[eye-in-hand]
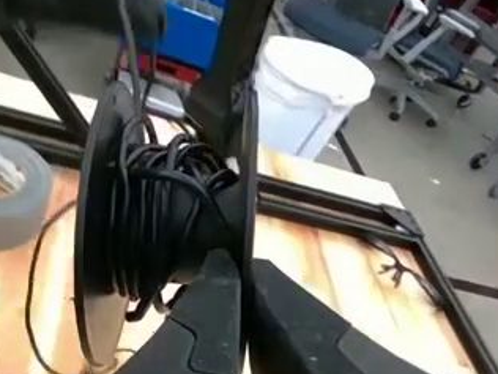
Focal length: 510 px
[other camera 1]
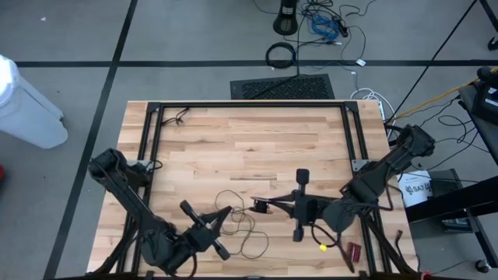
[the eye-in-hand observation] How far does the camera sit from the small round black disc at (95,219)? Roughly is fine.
about 4 in
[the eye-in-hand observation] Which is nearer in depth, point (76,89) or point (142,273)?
point (142,273)
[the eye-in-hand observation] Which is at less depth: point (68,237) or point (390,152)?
point (68,237)
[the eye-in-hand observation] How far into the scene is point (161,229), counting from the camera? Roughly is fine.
about 5 in
